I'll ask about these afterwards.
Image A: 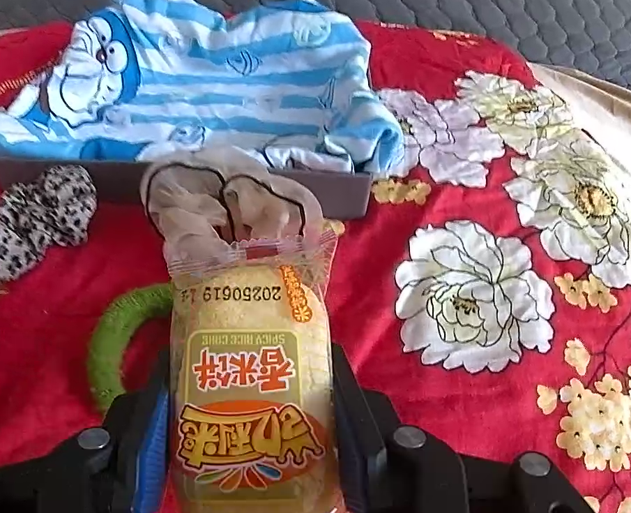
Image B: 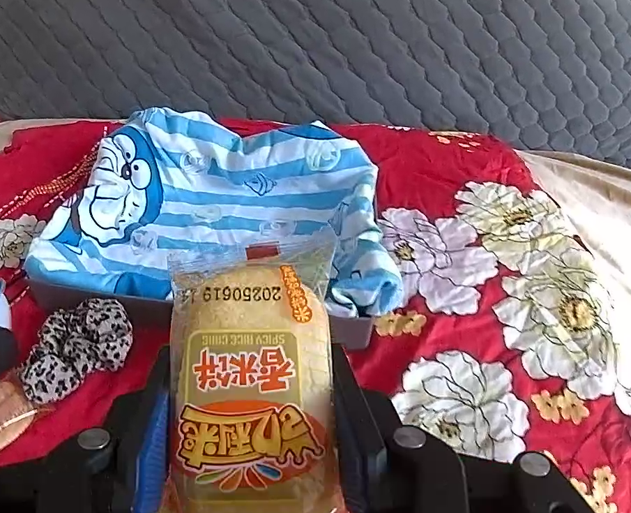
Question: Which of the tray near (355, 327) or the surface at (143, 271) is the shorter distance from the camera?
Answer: The tray near (355, 327).

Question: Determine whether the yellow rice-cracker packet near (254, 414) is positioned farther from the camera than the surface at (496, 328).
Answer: Nope.

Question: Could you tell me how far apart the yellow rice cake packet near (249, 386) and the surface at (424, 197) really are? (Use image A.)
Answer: 229mm.

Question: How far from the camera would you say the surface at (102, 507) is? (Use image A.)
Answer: 59mm.

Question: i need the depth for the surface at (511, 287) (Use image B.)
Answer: 374mm.

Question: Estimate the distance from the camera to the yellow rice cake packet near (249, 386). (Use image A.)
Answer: 95mm.

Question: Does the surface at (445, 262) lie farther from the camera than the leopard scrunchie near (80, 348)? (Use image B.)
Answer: Yep.

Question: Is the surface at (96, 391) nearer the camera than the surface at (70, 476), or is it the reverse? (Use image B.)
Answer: The surface at (70, 476).

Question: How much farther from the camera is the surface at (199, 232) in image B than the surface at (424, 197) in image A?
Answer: 132mm.

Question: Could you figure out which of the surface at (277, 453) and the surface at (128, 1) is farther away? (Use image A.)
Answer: The surface at (128, 1).

